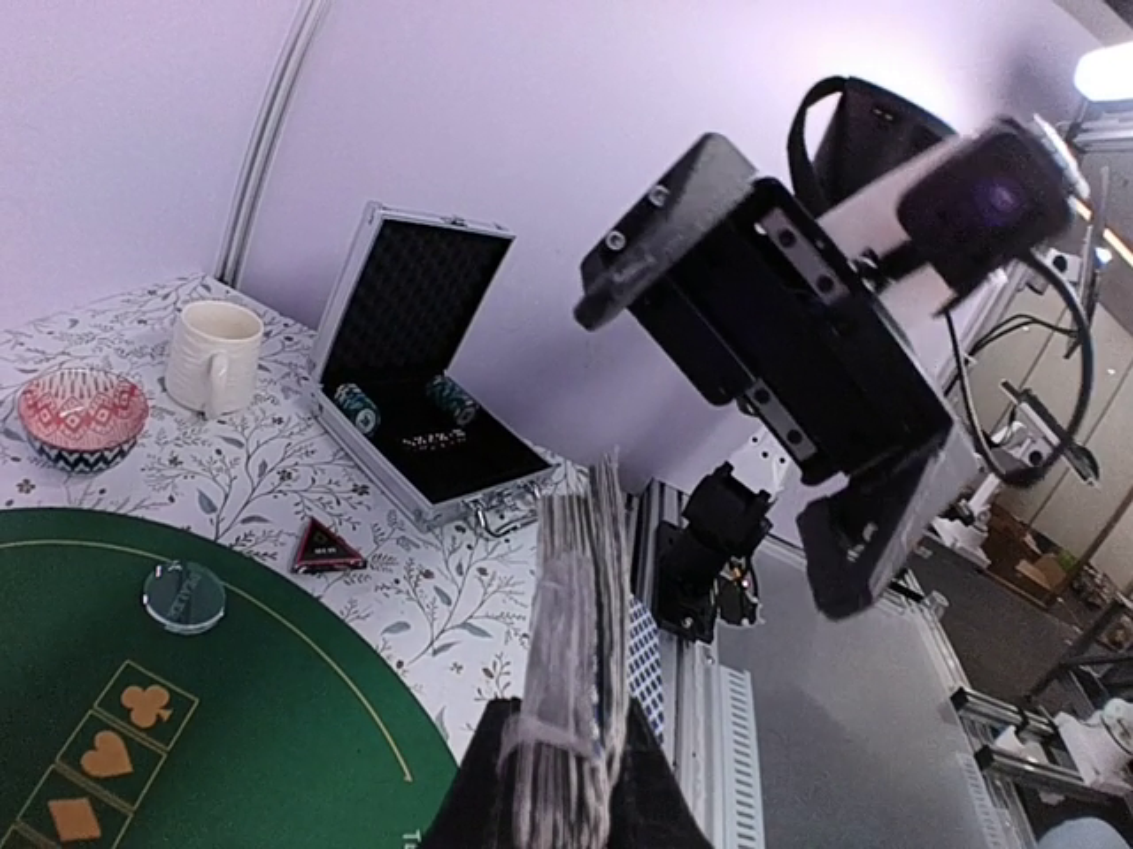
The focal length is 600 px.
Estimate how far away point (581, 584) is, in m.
0.096
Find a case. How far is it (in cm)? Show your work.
Location: (418, 273)
Edges: (395, 211), (447, 521)
Size in pixels = √((447 - 395)² + (521 - 211)²) = 314 px
Real size ≈ 30.1 cm
Depth = focal length × real size / size in pixels = 600 × 30.1 / 314 = 57.5 cm
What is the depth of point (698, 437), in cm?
81.9
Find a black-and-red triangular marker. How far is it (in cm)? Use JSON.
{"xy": [321, 552], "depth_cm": 45.2}
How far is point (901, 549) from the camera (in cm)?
14.5
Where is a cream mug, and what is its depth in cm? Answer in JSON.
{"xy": [218, 345], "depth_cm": 50.5}
